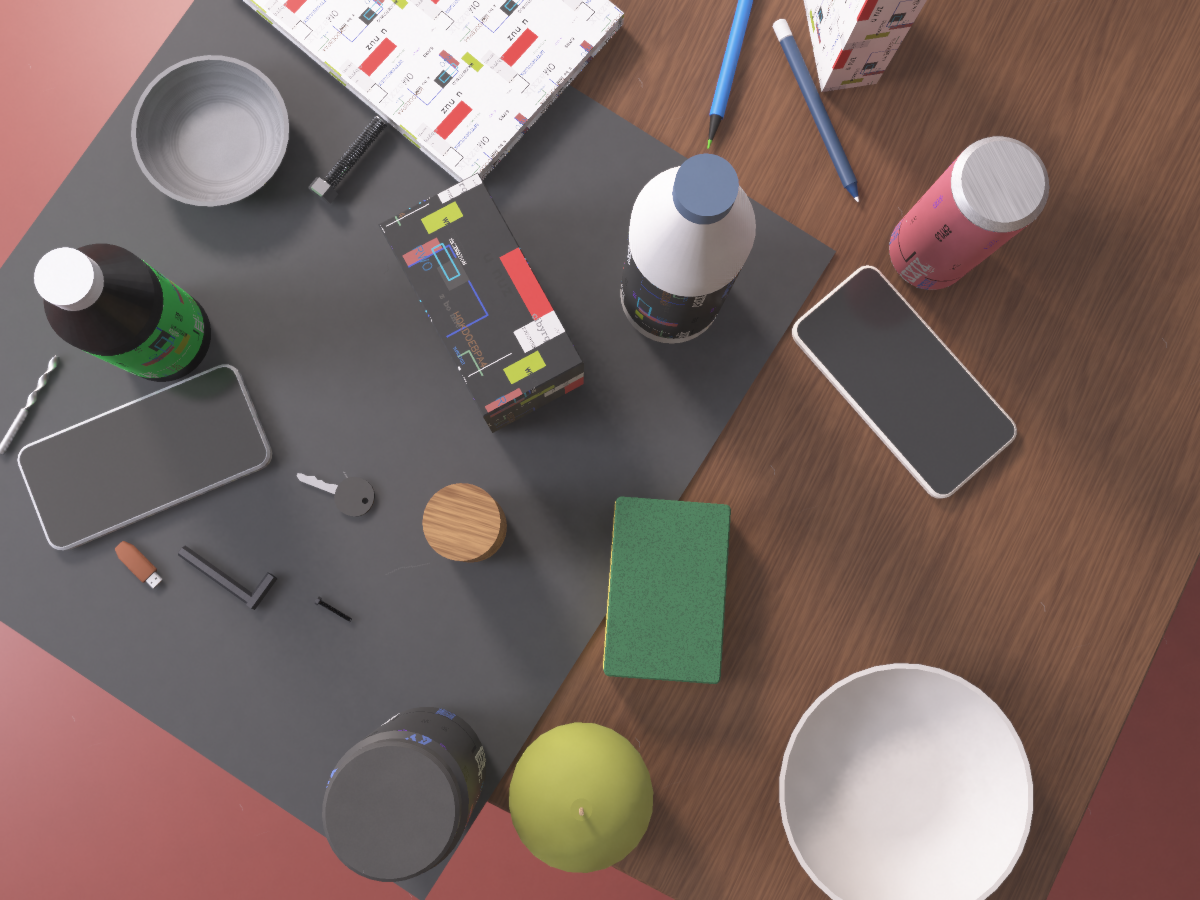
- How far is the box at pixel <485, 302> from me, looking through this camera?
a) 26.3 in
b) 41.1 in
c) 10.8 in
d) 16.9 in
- a) 26.3 in
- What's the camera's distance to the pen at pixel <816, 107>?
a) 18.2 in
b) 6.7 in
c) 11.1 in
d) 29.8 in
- d) 29.8 in
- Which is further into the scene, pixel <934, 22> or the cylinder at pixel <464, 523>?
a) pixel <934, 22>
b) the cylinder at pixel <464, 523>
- a) pixel <934, 22>
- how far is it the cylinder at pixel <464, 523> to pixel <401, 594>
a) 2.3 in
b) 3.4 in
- b) 3.4 in
